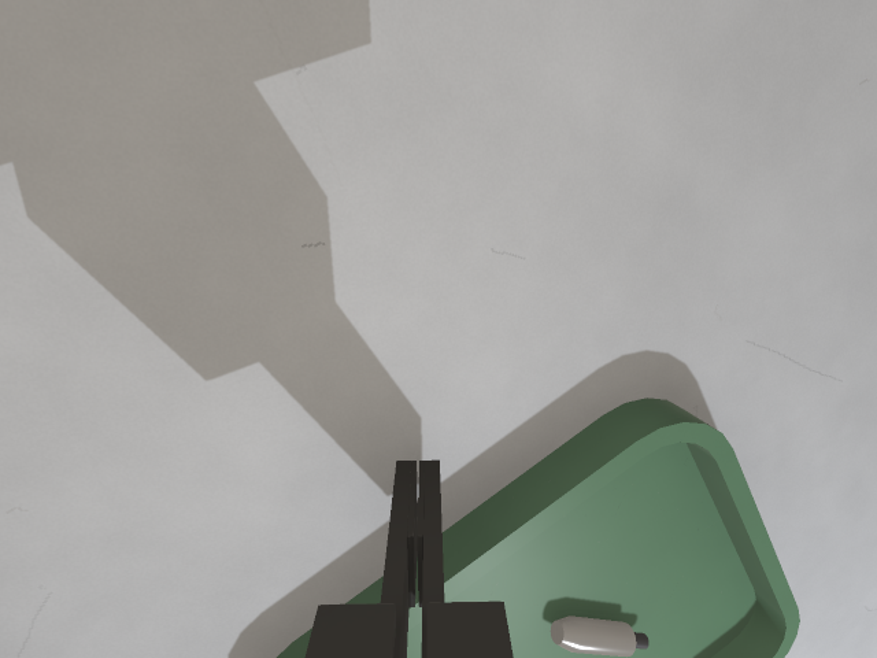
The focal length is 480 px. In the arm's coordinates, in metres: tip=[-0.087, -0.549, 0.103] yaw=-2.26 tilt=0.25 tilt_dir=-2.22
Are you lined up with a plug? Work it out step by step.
Plug: pixel (596, 636)
Where the gripper would land: (413, 477)
Gap right in the image ≈ 0.065 m
Gap up in the image ≈ -0.073 m
Image right, in the arm's axes = (cos(yaw), sin(yaw)) = (cos(-2.26), sin(-2.26)) = (-0.636, -0.772)
Image up, in the arm's axes = (-sin(yaw), cos(yaw)) = (0.772, -0.636)
Move = gap right × image right + gap up × image up = 0.065 × (-0.636, -0.772) + (-0.073) × (0.772, -0.636) = (-0.098, -0.004) m
Goal = tip + move = (-0.087, -0.549) + (-0.098, -0.004) = (-0.185, -0.553) m
Distance to move = √((-0.098)² + (-0.004)²) = 0.098 m
Lined up (within 0.02 m)? 0.098 ≥ 0.02, so no
